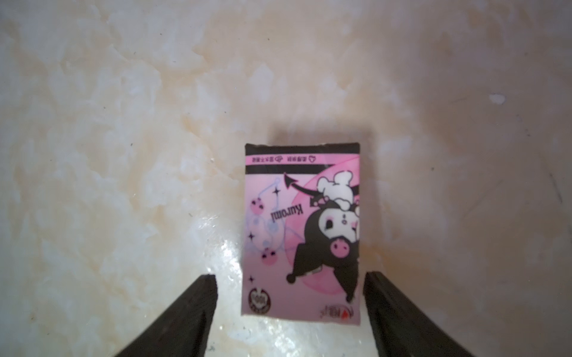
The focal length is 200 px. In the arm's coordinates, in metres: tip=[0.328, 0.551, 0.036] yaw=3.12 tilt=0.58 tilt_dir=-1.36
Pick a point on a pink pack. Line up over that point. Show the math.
Pink pack: at (300, 255)
Going straight down, the gripper lands at: (288, 290)
Gap right in the image ≈ 0.008 m
Gap up in the image ≈ 0.018 m
Image right, in the arm's axes = (cos(yaw), sin(yaw)) = (cos(3.12), sin(3.12)) = (-1.000, 0.022)
Image up, in the arm's axes = (-sin(yaw), cos(yaw)) = (-0.022, -1.000)
Move = gap right * image right + gap up * image up = 0.008 * (-1.000, 0.022) + 0.018 * (-0.022, -1.000) = (-0.008, -0.018) m
Target = tip + move = (0.328, 0.551) + (-0.008, -0.018) = (0.320, 0.533) m
Distance to move = sqrt((-0.008)^2 + (-0.018)^2) = 0.01970 m
Lined up to begin with (within 0.02 m)? 0.01970 < 0.02, so yes
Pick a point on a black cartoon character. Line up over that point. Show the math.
Black cartoon character: at (330, 247)
Going straight down, the gripper lands at: (288, 290)
Gap right in the image ≈ 0.020 m
Gap up in the image ≈ 0.022 m
Image right, in the arm's axes = (cos(yaw), sin(yaw)) = (cos(3.12), sin(3.12)) = (-1.000, 0.022)
Image up, in the arm's axes = (-sin(yaw), cos(yaw)) = (-0.022, -1.000)
Move = gap right * image right + gap up * image up = 0.020 * (-1.000, 0.022) + 0.022 * (-0.022, -1.000) = (-0.020, -0.022) m
Target = tip + move = (0.328, 0.551) + (-0.020, -0.022) = (0.308, 0.529) m
Distance to move = sqrt((-0.020)^2 + (-0.022)^2) = 0.030 m
Lined up to begin with (within 0.02 m)? 0.030 >= 0.02, so no
